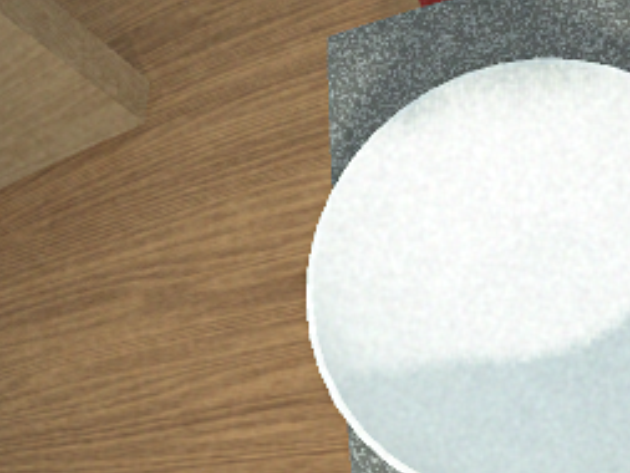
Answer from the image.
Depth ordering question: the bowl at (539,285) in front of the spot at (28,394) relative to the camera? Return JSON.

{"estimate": true}

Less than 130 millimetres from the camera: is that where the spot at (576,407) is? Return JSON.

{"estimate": false}

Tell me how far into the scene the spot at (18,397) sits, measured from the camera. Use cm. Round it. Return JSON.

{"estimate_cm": 134}

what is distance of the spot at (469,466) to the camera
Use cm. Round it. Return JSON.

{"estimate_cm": 24}

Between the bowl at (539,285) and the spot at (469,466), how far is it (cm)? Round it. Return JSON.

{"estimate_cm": 9}

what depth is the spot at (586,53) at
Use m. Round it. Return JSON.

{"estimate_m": 0.33}

